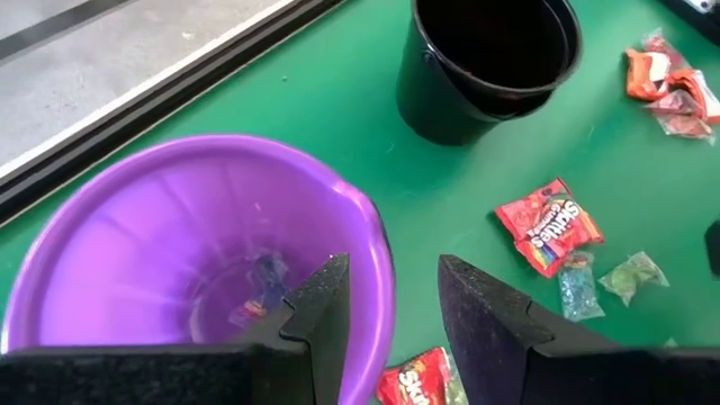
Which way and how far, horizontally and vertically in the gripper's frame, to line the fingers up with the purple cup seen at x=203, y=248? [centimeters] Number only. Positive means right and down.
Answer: -13.0, 6.7
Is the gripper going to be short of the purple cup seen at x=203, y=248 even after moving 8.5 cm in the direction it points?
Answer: yes
